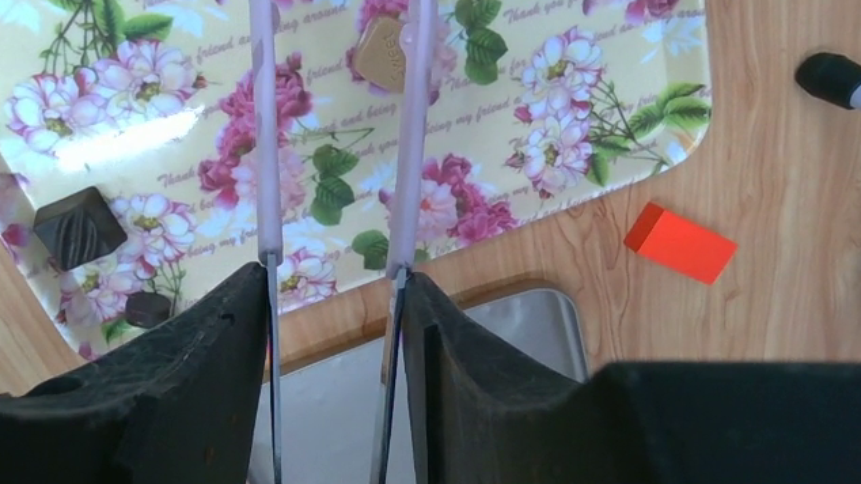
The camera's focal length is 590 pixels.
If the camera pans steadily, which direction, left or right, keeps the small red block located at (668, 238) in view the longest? right
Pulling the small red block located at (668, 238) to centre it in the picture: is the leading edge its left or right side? left
